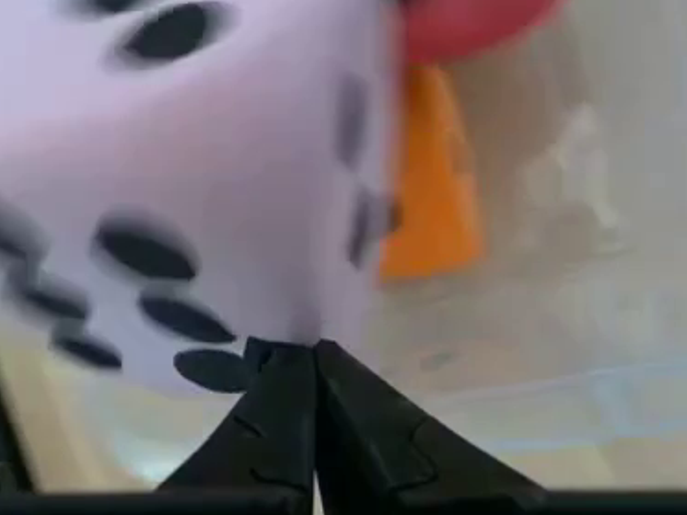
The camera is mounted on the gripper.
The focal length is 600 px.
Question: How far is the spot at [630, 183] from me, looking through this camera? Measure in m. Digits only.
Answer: 0.261

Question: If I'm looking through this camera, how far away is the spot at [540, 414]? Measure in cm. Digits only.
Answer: 27.1

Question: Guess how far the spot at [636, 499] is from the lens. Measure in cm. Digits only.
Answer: 3.8

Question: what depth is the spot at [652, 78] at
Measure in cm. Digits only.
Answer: 25.8

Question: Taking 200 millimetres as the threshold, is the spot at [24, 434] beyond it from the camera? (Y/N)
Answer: Y.

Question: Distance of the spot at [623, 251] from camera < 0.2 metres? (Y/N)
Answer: N.

